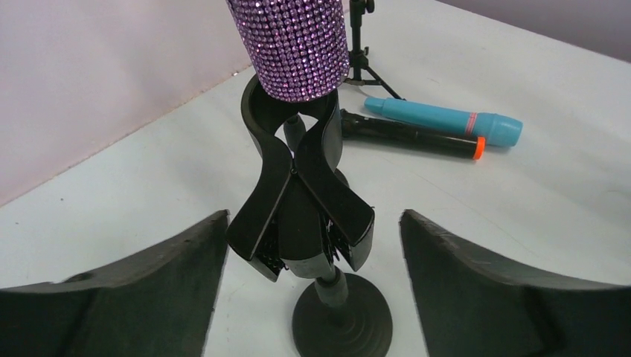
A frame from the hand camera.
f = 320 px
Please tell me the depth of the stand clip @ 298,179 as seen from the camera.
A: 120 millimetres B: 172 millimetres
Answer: A
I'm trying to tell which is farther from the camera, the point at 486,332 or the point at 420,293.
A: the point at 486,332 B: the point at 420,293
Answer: B
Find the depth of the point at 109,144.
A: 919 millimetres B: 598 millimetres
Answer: B
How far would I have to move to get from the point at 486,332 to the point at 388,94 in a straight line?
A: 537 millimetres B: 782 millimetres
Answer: A
